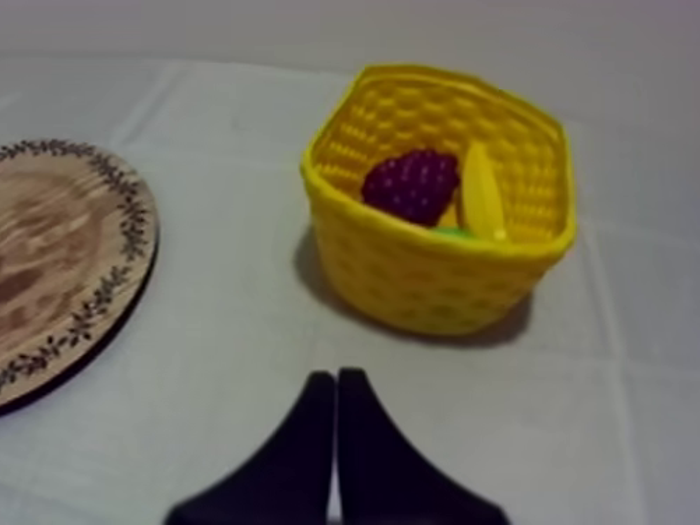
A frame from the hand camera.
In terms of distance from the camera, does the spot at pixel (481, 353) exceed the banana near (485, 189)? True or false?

false

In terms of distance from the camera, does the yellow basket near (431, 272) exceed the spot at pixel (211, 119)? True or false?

false

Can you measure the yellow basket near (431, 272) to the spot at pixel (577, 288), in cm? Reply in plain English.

The distance of the yellow basket near (431, 272) from the spot at pixel (577, 288) is about 17.8cm.

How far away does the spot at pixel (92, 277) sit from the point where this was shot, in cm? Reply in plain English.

From the lens, the spot at pixel (92, 277) is about 35.9cm away.

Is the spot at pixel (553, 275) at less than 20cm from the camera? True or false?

false

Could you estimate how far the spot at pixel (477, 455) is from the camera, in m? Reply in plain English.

The distance from the camera to the spot at pixel (477, 455) is 0.305m.

